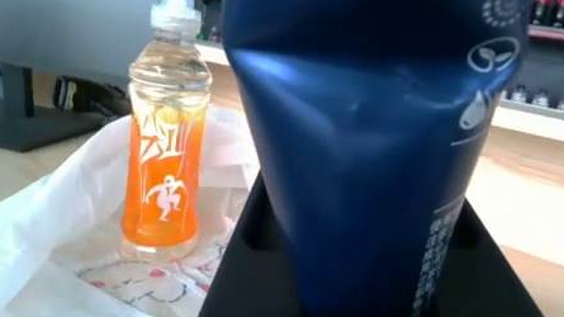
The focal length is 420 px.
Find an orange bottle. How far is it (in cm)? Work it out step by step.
Position in the image: (170, 76)
Edges: (132, 124), (203, 128)
Size in pixels = sqrt((203 - 132)^2 + (128 - 124)^2) = 71 px
True size: about 5.7 cm
Distance = focal length * true size / size in pixels = 420 * 5.7 / 71 = 33.7 cm
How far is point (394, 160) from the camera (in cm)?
5.3
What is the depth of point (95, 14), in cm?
61.9
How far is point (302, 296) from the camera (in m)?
0.070
